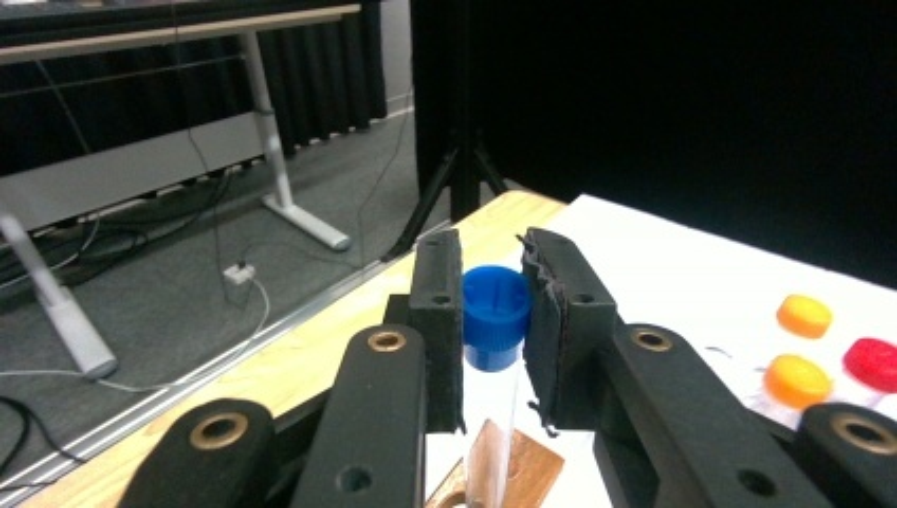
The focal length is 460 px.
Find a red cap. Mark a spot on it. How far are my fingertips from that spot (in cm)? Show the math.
Where the fingertips would meet: pixel (490, 281), depth ≈ 11.2 cm
Red cap: pixel (872, 360), depth ≈ 17.8 cm
Forward = object depth − fingertip depth = 17.8 − 11.2 = 6.6 cm
Right of the fingertips ≈ 15.6 cm
Down from the fingertips ≈ 3.5 cm
Distance = √(forward² + right² + down²) = √(6.6² + 15.6² + 3.5²) = 17.3 cm
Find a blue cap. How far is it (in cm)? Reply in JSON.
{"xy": [493, 307], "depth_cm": 9.2}
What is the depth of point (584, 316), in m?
0.073
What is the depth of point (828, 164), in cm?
80.3
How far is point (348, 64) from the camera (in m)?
2.186
